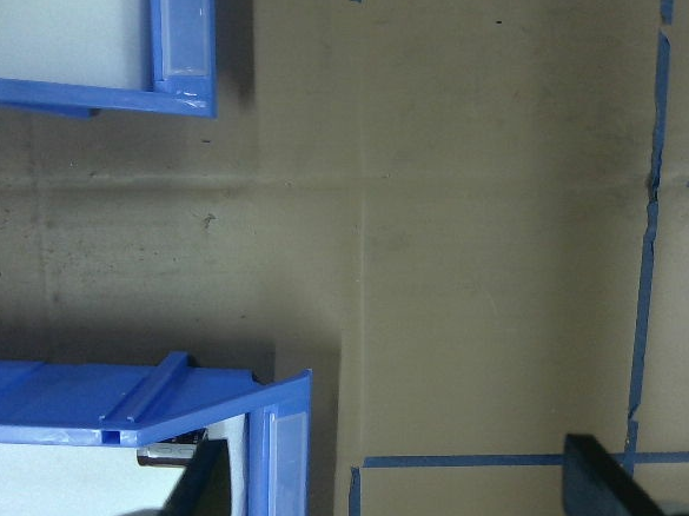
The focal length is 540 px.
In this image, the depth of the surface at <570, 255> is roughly 0.441 m.
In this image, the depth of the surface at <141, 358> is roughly 0.456 m.
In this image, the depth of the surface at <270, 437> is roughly 0.394 m.
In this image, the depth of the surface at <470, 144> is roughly 0.426 m.
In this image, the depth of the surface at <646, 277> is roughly 0.445 m.
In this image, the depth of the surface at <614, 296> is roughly 0.447 m.
